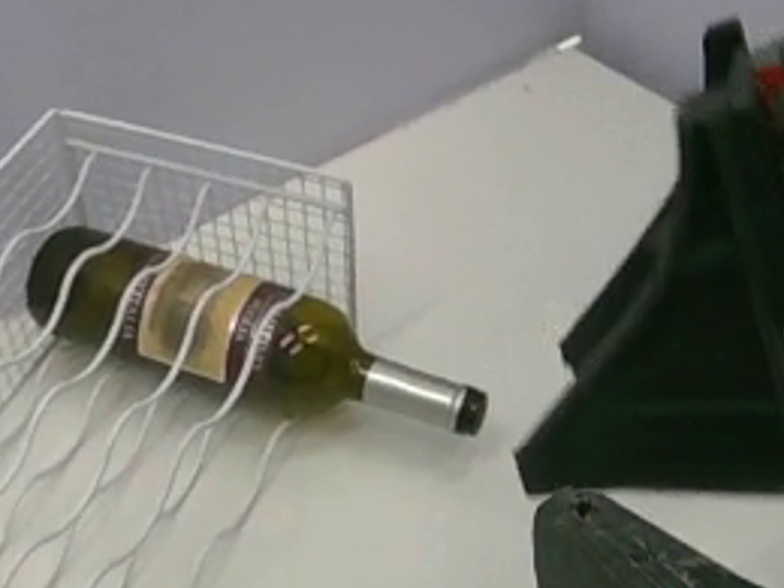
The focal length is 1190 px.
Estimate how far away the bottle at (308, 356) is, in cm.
74.0
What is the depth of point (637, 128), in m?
0.923
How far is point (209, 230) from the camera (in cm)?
87.6
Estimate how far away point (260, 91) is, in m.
0.848
